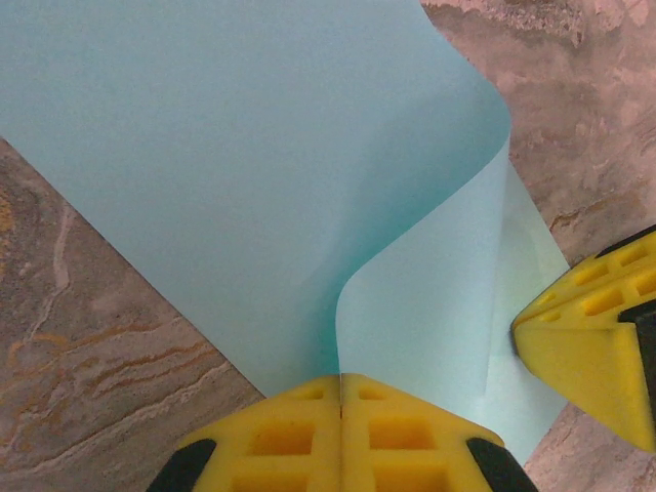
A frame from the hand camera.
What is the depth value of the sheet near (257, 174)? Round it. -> around 4 inches
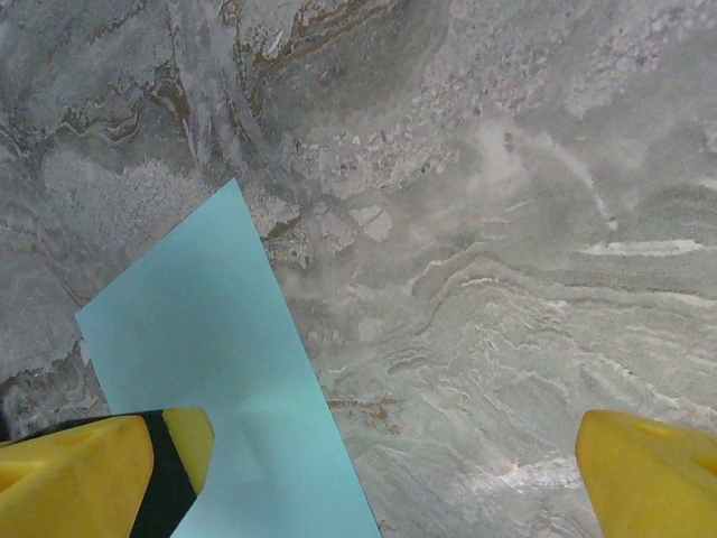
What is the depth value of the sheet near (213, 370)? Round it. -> around 9 inches
